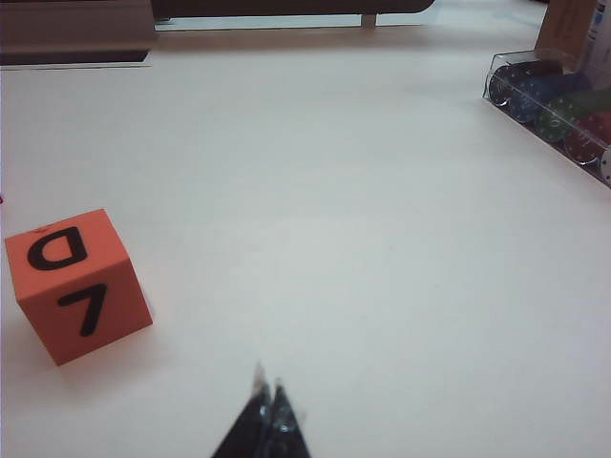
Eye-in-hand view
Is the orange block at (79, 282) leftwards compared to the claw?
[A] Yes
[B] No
A
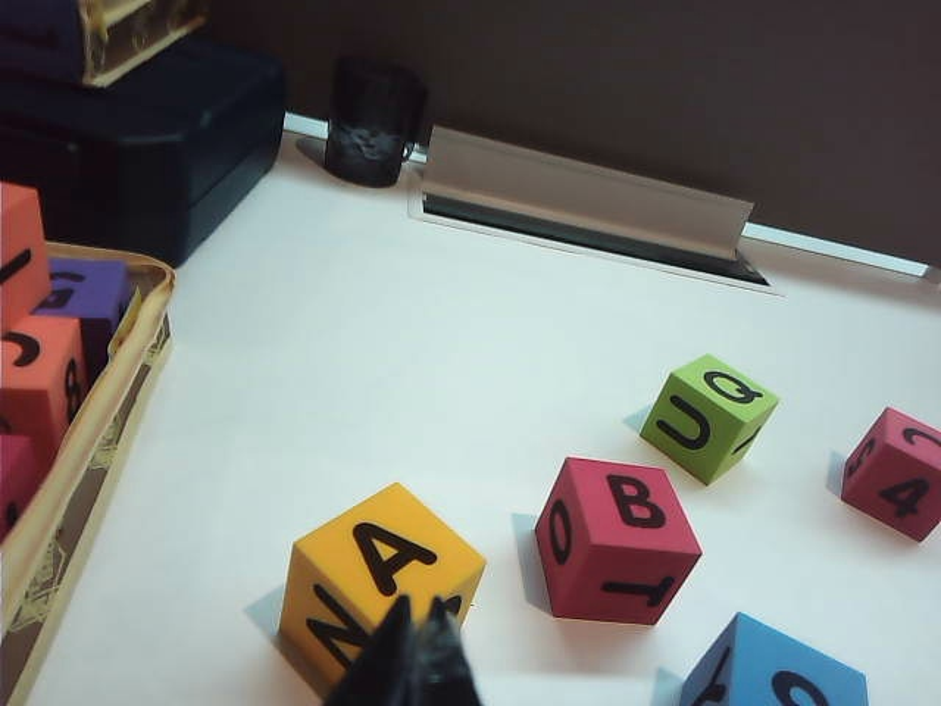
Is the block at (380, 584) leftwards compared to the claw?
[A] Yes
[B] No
A
